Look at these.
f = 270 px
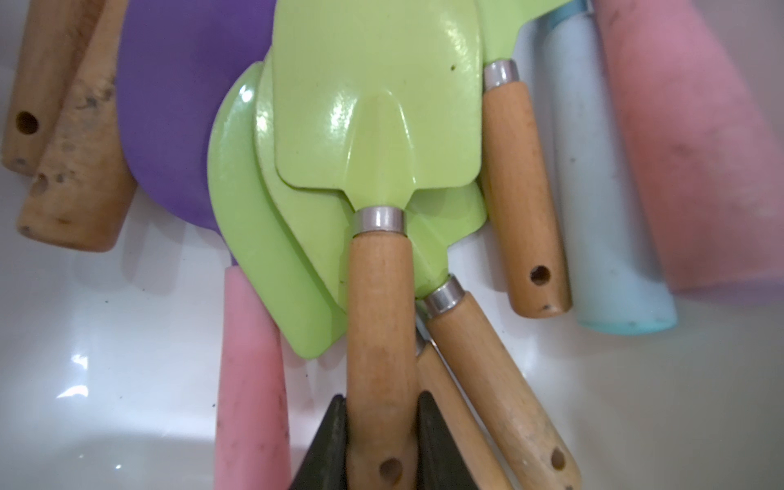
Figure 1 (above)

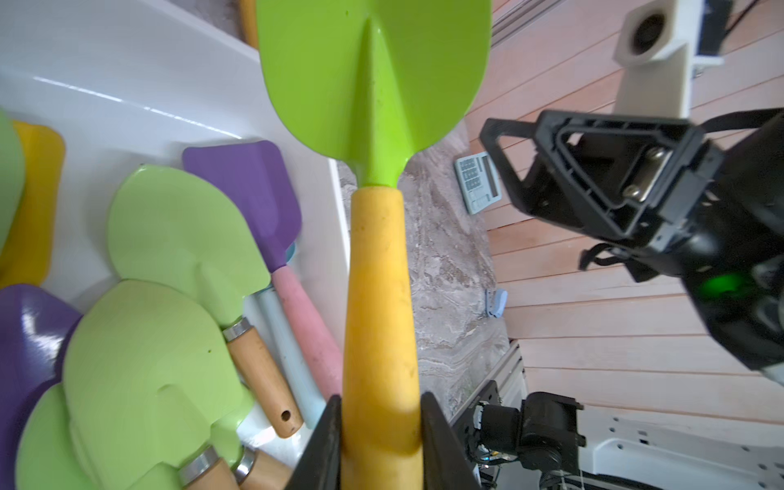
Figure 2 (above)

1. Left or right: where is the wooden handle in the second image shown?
Left
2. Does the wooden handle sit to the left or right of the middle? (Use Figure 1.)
Right
